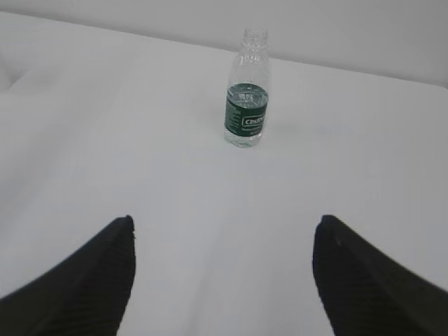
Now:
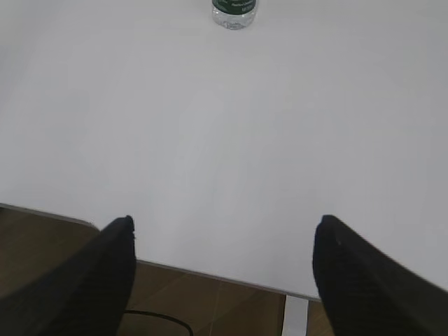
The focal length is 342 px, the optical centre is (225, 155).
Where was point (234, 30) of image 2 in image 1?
[243, 148]
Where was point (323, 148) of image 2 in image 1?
hidden
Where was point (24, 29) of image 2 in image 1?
[55, 138]
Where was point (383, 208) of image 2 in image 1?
out of view
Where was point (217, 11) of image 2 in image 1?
[228, 133]
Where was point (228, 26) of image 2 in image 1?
[238, 144]
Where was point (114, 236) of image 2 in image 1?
on the gripper
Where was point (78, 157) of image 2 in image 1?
hidden
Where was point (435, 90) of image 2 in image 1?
[429, 216]
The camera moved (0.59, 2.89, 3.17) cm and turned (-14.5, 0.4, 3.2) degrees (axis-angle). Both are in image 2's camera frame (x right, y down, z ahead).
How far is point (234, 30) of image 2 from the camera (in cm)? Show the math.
Same point in image 1: (243, 148)
Lens distortion: small
Without the rotation = (243, 148) rotated by (14.5, -0.4, -3.2) degrees = (238, 58)
Disparity in y = 58 − 30 = 28 px
Pixels from centre = 58 − 155 = -97 px
Depth = (focal length × move down − pixels from centre × move ahead) ÷ disparity = (342 × 2.89 − (-97) × 3.17) ÷ 28 = (988.38 − (-307.49)) ÷ 28 = 1295.87 ÷ 28 = 46.3 cm
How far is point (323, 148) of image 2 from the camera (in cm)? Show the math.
Same point in image 1: hidden, so can't triangulate
Depth ≈ 37.6 cm
